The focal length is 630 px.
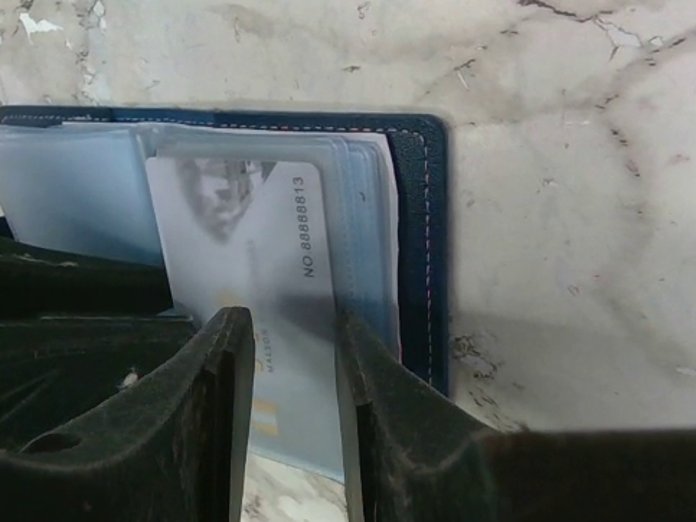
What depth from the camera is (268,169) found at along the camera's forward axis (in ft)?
0.479

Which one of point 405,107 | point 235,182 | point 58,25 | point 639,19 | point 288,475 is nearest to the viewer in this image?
point 639,19

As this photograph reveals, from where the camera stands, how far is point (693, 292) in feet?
0.381

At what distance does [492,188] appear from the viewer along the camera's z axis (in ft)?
0.422

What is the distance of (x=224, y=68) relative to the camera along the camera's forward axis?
153 millimetres

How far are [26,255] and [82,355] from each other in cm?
3.2

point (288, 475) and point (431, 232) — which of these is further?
point (288, 475)

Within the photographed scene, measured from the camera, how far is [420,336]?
14.9 cm

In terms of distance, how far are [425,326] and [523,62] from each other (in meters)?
0.062

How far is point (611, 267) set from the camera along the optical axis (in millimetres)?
122

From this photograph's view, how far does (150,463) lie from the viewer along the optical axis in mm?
63

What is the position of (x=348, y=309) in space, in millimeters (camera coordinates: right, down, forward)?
(0, 12, 151)

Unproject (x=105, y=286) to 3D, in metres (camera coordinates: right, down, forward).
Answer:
(-0.067, 0.007, 0.170)

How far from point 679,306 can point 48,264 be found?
0.145m

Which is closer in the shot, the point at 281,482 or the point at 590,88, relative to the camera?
the point at 590,88

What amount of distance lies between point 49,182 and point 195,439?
136 millimetres

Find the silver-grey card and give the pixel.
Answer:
(255, 254)

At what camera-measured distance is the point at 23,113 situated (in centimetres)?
20.3
